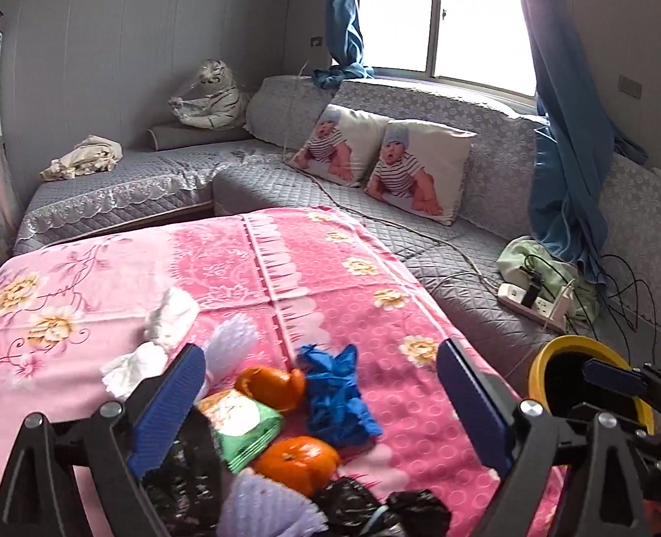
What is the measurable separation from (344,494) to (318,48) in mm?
2471

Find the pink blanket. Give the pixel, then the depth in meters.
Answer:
(69, 321), 0.295 meters

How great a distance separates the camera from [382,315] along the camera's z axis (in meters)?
0.38

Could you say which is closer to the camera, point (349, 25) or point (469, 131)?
point (469, 131)

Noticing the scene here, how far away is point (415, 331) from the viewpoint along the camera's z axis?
14.00 inches

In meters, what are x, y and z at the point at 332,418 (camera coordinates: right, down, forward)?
(0.003, 0.122, 0.232)

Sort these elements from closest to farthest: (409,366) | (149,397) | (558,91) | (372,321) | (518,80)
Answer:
(149,397) → (409,366) → (372,321) → (558,91) → (518,80)

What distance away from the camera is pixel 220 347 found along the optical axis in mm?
272

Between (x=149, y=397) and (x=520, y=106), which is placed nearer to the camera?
(x=149, y=397)

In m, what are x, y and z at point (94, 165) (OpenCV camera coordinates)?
(-1.272, -0.551, 1.250)

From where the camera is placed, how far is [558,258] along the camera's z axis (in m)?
0.71

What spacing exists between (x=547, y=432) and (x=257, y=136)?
2272 mm

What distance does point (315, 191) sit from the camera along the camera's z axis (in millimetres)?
1163

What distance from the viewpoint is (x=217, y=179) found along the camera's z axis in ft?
4.28

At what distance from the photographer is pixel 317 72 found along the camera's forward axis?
1.67 metres

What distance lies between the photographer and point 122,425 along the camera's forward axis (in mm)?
61

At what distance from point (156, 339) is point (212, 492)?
0.20 meters

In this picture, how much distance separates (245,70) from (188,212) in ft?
4.99
